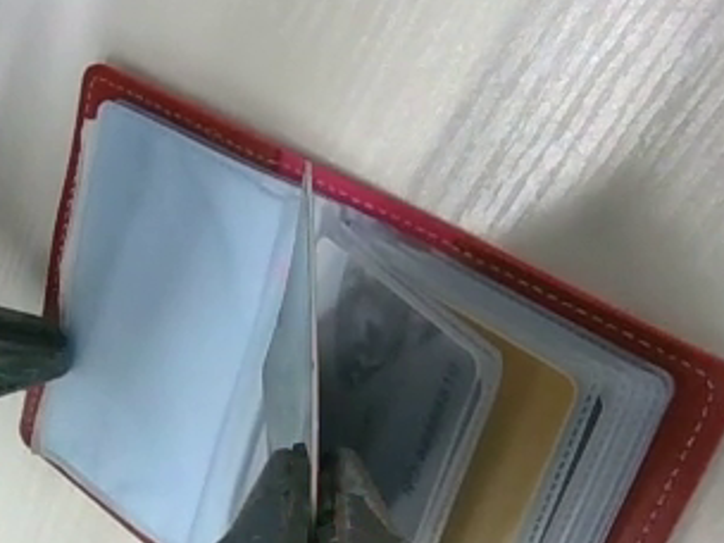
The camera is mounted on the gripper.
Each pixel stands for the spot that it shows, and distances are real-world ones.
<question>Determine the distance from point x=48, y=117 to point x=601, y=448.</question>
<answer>It comes to 6.3 in.</answer>
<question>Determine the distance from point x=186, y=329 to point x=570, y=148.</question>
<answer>It comes to 3.6 in.</answer>
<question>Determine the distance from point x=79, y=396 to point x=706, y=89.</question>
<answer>It comes to 6.2 in.</answer>
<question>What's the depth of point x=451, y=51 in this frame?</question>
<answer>Looks like 7.6 in.</answer>
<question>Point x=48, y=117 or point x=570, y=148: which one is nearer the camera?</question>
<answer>The nearer one is point x=570, y=148.</answer>
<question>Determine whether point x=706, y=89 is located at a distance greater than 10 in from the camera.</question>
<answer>no</answer>
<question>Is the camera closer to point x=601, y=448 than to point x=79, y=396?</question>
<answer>yes</answer>
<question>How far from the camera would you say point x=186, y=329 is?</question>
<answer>About 8.9 in from the camera.</answer>
